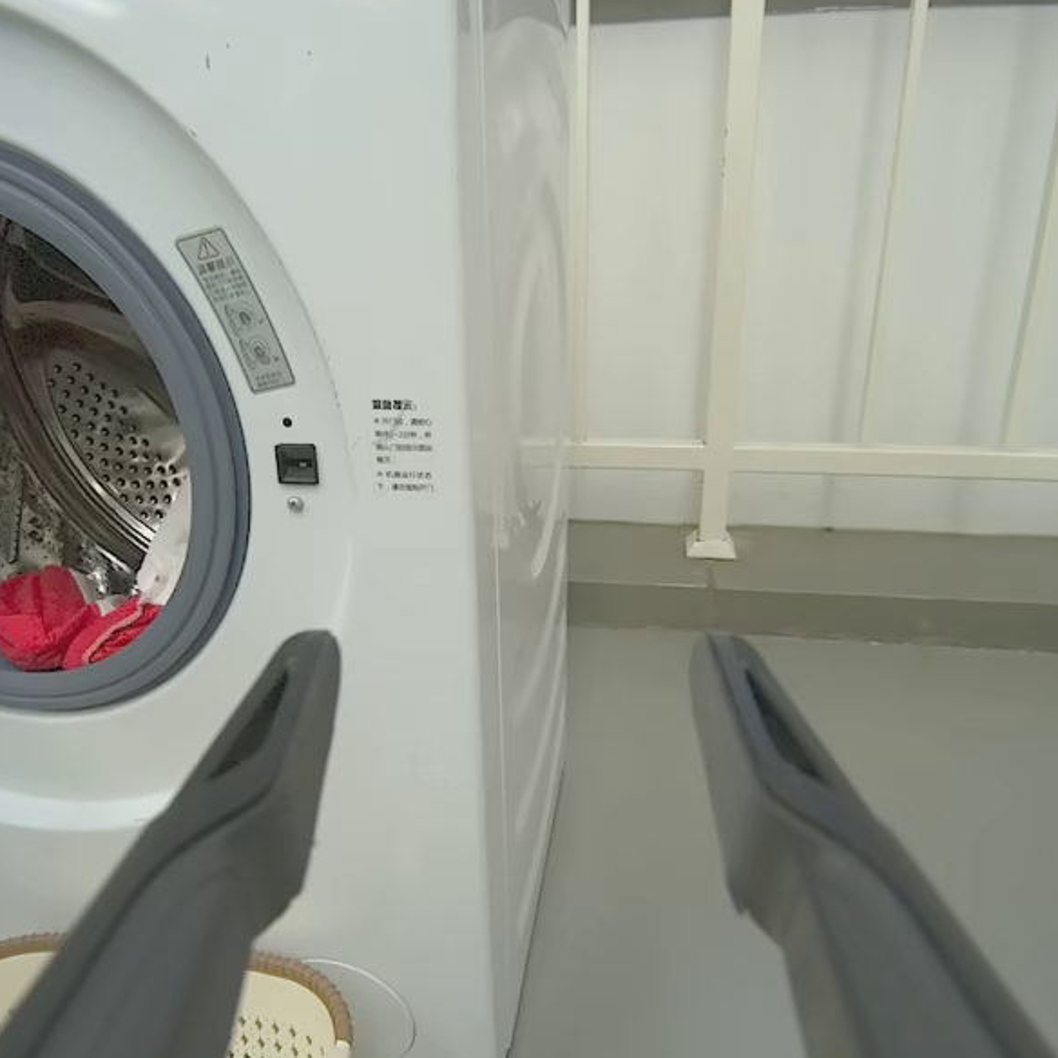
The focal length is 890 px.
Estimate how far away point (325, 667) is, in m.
0.10
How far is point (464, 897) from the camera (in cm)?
54.8
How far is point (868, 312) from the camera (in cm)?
132.9
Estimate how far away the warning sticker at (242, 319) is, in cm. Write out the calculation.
Actual span ≈ 8.2 cm
Opposite edges: (199, 235), (278, 387)
Span in pixels = sqrt((278 - 199)^2 + (387 - 235)^2) = 171 px
Depth = focal length * actual span / span in pixels = 890 * 8.2 / 171 = 42.7 cm
